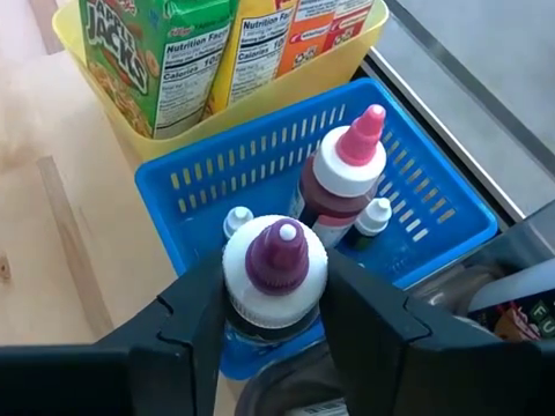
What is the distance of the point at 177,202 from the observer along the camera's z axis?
0.717 feet

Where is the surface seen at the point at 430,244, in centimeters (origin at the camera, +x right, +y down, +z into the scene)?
(9.0, 2.2, 23.1)

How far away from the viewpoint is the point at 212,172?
21.5 cm

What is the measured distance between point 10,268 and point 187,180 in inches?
4.75

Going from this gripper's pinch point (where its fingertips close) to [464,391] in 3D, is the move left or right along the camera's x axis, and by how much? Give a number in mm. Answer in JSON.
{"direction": "right", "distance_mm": 23}

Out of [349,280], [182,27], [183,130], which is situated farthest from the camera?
[183,130]

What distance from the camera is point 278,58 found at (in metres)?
0.213

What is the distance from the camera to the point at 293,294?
0.089m

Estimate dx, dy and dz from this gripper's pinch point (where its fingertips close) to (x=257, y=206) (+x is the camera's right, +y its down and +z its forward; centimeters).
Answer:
(-1.4, -1.9, 13.7)

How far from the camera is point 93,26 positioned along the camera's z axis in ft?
0.636

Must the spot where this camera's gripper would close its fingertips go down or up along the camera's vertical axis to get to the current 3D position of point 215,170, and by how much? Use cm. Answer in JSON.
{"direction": "up", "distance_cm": 4.0}

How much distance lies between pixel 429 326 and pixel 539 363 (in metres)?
0.028

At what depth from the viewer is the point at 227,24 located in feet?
0.551

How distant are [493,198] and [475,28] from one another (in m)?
1.403

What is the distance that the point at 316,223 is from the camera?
0.595 feet

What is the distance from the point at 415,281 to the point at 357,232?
0.049 metres

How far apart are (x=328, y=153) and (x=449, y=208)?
9.8cm

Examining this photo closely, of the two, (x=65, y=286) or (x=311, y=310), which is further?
(x=65, y=286)

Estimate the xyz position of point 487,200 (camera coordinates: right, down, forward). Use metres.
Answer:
(0.138, -0.005, 0.261)

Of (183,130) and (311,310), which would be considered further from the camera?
(183,130)

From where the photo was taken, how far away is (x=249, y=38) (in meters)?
0.183

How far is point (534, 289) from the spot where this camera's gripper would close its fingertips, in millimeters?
124

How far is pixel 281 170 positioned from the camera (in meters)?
0.256

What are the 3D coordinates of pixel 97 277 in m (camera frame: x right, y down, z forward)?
(-0.108, 0.042, 0.215)

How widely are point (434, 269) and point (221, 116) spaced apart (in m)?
0.129

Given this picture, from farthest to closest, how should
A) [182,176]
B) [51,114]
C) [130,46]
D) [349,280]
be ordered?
[51,114], [182,176], [130,46], [349,280]

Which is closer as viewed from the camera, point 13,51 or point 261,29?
point 261,29
